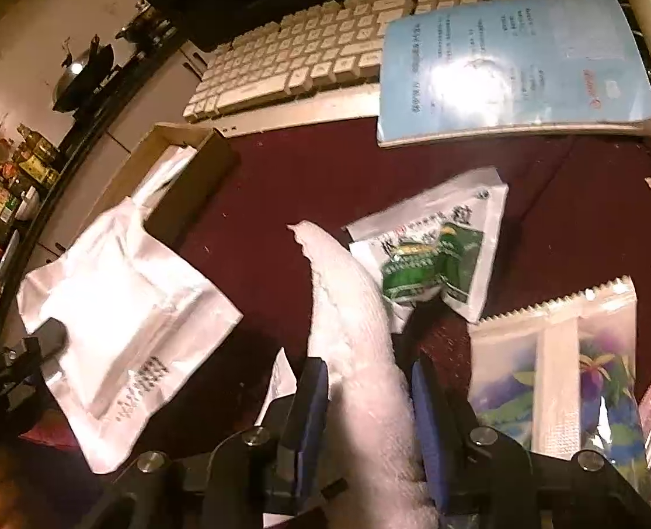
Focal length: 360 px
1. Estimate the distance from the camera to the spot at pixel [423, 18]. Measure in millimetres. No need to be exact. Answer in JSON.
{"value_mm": 199}
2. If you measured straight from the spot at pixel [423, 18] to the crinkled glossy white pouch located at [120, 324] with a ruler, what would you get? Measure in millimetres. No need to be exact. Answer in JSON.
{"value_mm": 254}
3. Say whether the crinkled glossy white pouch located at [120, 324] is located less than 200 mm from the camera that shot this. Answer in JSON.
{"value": true}
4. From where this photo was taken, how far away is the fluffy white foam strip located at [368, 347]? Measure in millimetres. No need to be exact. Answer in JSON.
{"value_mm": 123}
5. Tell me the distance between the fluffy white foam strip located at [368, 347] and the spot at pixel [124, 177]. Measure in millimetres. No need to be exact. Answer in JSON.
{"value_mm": 401}
